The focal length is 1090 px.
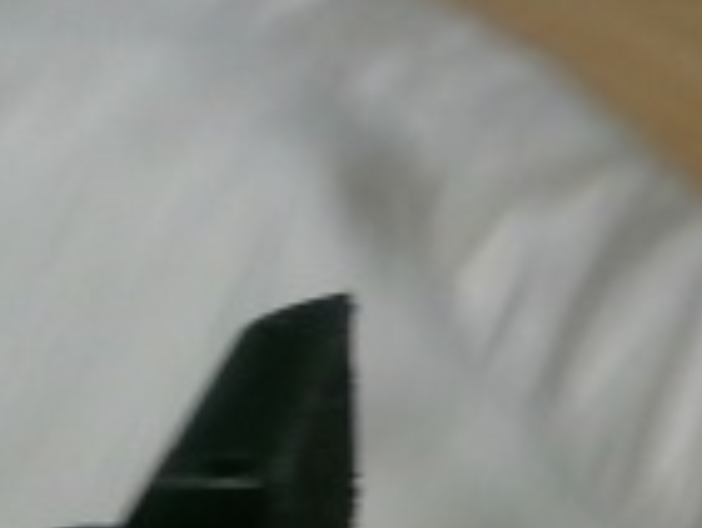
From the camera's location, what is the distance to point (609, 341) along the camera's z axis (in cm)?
28.6

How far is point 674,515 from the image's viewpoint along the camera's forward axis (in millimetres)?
251

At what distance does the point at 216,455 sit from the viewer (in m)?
0.074

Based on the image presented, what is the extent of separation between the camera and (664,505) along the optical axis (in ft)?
0.828

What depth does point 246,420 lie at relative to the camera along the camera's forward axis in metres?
0.080
